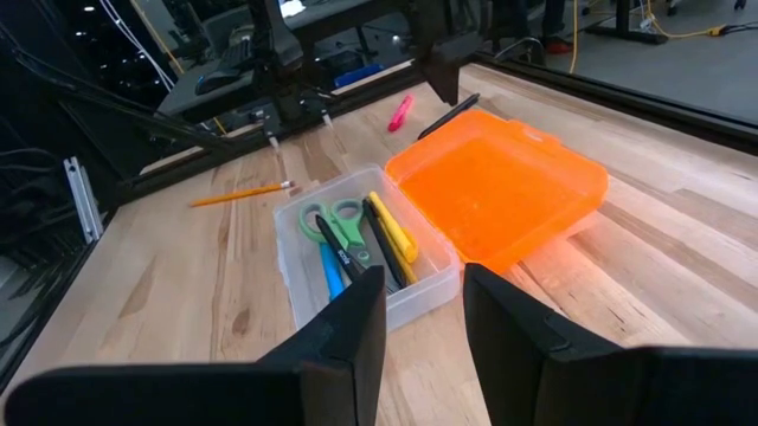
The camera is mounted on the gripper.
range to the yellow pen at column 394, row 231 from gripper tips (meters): 0.258
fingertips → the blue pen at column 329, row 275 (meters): 0.245
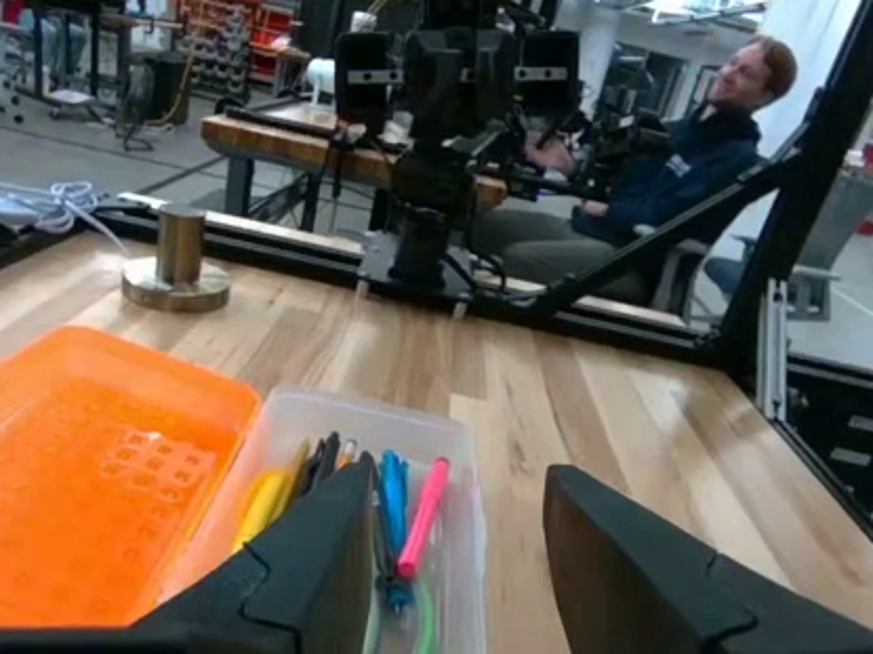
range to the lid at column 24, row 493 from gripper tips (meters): 0.312
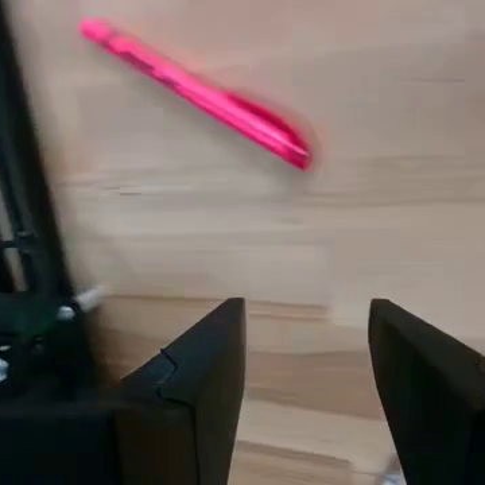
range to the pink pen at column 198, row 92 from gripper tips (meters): 0.143
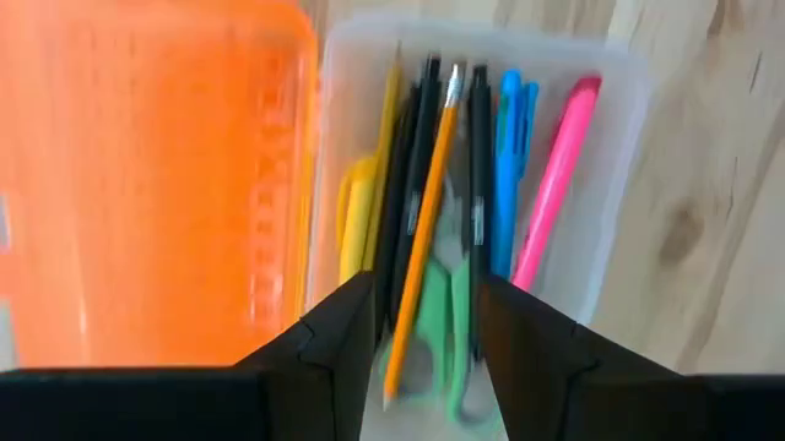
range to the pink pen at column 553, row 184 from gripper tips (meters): 0.104
